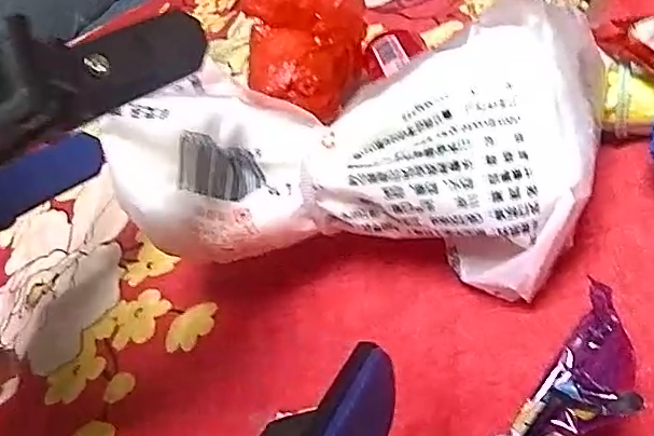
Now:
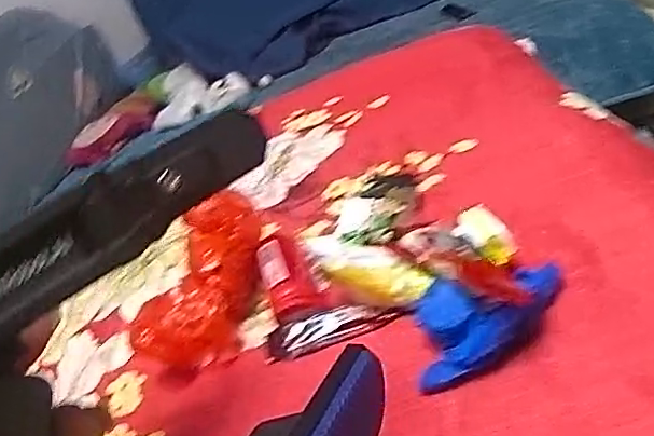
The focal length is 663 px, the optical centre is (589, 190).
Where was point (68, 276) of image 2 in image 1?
on the gripper
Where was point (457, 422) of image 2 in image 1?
out of view
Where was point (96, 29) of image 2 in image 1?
out of view
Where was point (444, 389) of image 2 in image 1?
out of view
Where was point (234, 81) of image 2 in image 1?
out of view
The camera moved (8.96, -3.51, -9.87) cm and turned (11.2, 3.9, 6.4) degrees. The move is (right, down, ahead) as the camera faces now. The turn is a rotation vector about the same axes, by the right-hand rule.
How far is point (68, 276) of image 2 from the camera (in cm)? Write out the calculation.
In image 1: it moves with the camera, so can't triangulate
Estimated depth ≈ 10.0 cm
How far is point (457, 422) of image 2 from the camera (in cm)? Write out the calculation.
In image 1: out of view, so can't triangulate
Estimated depth ≈ 26.2 cm
